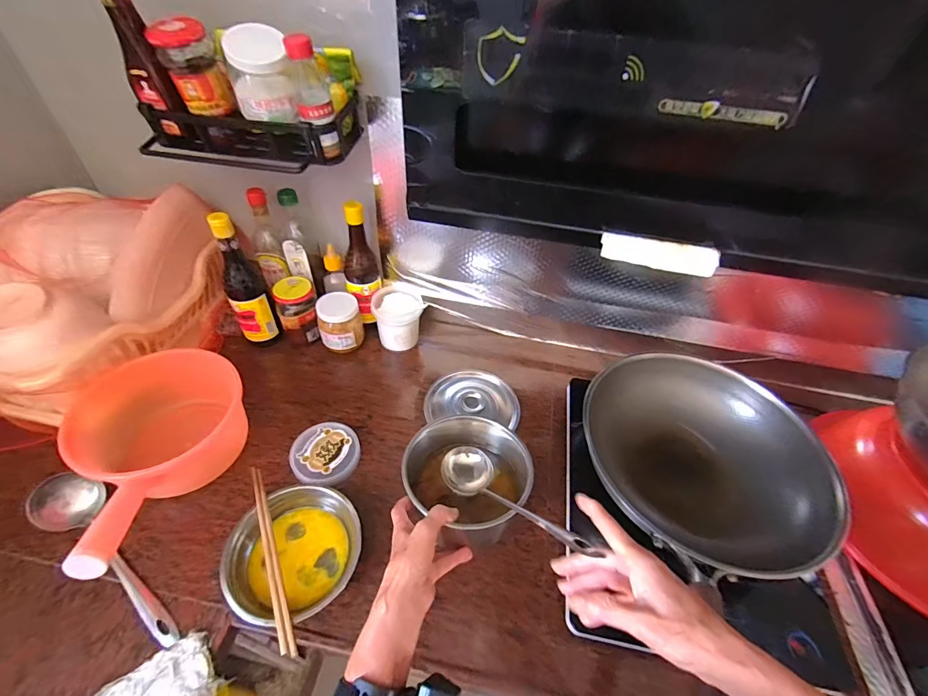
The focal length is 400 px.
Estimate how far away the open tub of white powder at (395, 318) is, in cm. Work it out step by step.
Opposite edges: (394, 285), (394, 352)
Real span ≈ 13.4 cm
Apparent span = 352 - 285 = 67 px
Distance = focal length × real span / apparent span = 400 × 13.4 / 67 = 80.0 cm
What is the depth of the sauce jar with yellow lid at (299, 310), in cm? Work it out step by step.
Opposite edges: (289, 276), (307, 343)
Real span ≈ 13.3 cm
Apparent span = √((307 - 289)² + (343 - 276)²) = 69 px
Distance = focal length × real span / apparent span = 400 × 13.3 / 69 = 77.1 cm
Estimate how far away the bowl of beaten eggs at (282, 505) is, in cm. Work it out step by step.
Opposite edges: (220, 557), (359, 556)
Real span ≈ 17.8 cm
Apparent span = √((359 - 220)² + (557 - 556)²) = 139 px
Distance = focal length × real span / apparent span = 400 × 17.8 / 139 = 51.2 cm
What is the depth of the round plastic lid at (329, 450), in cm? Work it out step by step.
Opposite edges: (289, 453), (361, 453)
Real span ≈ 11.3 cm
Apparent span = 361 - 289 = 72 px
Distance = focal length × real span / apparent span = 400 × 11.3 / 72 = 62.8 cm
